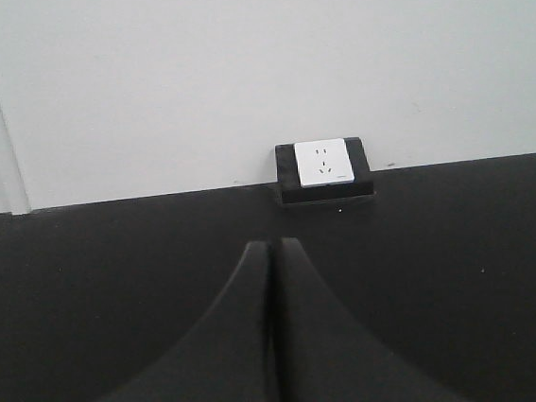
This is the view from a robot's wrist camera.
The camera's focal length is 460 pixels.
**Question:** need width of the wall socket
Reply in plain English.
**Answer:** 0.08 m

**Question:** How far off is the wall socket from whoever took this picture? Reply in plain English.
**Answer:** The wall socket sits about 0.76 m away.

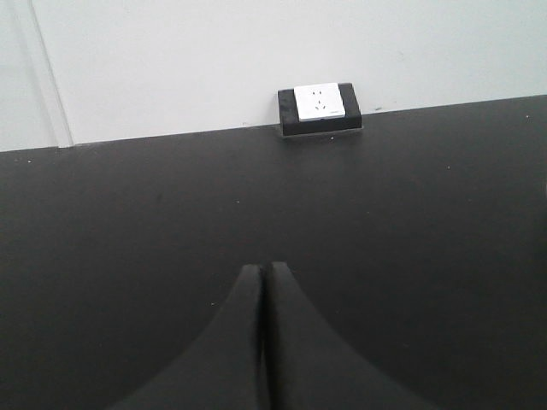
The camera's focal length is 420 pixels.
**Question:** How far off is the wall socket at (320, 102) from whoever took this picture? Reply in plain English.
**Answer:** The wall socket at (320, 102) sits about 0.81 m away.

